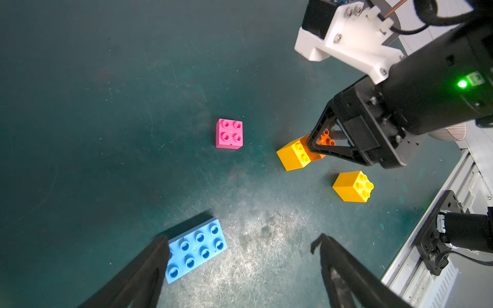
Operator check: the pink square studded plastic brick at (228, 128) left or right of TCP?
left
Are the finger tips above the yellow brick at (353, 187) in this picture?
no
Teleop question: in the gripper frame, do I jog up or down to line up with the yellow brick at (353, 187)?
down
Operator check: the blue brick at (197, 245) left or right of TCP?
left
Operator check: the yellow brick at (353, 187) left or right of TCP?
right
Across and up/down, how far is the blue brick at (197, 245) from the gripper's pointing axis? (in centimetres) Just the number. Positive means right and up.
[-4.7, -7.2]
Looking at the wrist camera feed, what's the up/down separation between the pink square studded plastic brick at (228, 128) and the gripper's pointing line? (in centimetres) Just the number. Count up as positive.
1.3
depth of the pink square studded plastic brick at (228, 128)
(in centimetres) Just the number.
21.5
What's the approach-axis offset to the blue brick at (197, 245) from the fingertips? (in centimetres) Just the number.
5.3
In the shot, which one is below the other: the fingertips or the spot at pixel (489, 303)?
the spot at pixel (489, 303)
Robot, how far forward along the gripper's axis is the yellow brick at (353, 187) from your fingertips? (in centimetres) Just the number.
13.7
